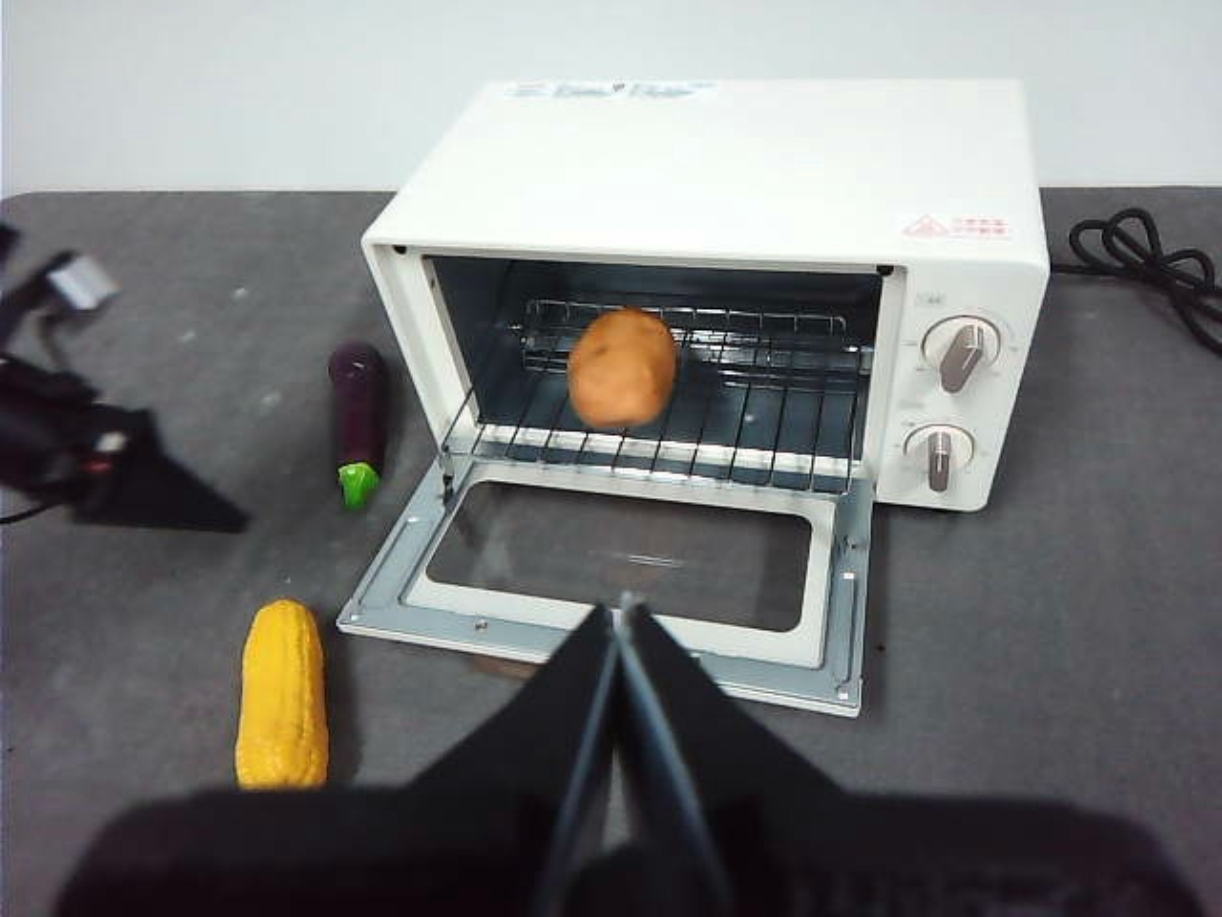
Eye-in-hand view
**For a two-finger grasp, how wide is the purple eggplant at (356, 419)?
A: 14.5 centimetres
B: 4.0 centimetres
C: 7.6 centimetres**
B: 4.0 centimetres

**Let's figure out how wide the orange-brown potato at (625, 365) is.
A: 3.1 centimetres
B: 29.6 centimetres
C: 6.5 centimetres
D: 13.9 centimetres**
C: 6.5 centimetres

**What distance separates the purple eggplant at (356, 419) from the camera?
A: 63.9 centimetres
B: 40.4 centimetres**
A: 63.9 centimetres

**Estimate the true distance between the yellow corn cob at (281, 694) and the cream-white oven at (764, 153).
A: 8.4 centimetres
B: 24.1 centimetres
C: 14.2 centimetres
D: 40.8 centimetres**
D: 40.8 centimetres

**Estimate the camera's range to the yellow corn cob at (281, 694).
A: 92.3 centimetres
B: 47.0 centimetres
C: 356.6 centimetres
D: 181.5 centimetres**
B: 47.0 centimetres

